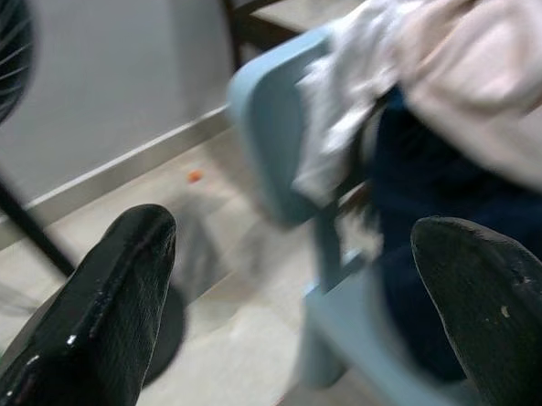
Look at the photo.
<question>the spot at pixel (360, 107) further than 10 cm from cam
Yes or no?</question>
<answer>Yes.</answer>
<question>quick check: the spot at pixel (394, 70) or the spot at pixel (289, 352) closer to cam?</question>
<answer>The spot at pixel (394, 70).</answer>
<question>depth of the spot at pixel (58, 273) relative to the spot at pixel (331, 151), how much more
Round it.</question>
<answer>About 33 cm.</answer>
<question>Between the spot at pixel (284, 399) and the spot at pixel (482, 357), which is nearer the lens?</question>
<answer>The spot at pixel (482, 357).</answer>
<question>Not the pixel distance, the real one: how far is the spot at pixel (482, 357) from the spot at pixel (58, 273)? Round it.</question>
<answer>About 71 cm.</answer>
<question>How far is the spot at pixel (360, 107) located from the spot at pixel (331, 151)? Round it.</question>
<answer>About 4 cm.</answer>
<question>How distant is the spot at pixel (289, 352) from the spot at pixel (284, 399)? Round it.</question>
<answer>About 9 cm.</answer>
